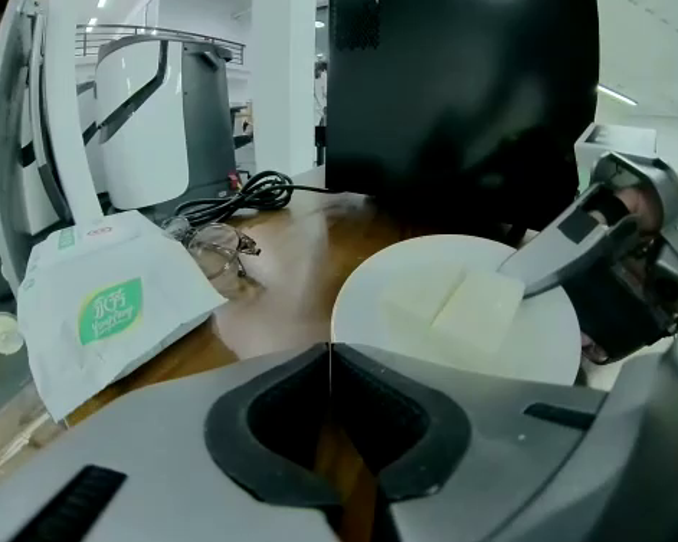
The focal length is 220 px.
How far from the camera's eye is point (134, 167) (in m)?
0.760

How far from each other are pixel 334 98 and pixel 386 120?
8.9 cm

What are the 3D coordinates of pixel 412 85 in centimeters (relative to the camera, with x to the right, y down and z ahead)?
(10.7, -25.6, 23.0)

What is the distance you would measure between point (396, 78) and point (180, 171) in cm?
123.3

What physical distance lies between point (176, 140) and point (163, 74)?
36.7cm

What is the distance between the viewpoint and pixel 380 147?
0.287 m

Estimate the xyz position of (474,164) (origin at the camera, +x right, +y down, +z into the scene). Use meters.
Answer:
(0.196, -0.146, 0.259)

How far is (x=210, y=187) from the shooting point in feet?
3.771

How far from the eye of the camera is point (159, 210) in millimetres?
942

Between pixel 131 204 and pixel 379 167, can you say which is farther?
pixel 131 204

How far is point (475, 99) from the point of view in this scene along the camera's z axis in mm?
212

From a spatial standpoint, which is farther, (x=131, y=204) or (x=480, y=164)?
(x=131, y=204)

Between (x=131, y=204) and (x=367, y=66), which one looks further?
(x=131, y=204)

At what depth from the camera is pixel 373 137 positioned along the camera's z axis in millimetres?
283

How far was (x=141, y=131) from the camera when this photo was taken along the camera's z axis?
27.16 inches

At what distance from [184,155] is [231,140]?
34.3cm

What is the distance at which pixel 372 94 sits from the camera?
0.825 ft

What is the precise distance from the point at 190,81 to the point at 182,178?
22.60 inches

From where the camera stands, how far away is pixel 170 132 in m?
0.812

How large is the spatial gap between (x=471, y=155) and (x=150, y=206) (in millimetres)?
1394

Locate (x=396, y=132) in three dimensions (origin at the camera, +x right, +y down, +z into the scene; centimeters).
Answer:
(8.6, -19.8, 27.1)
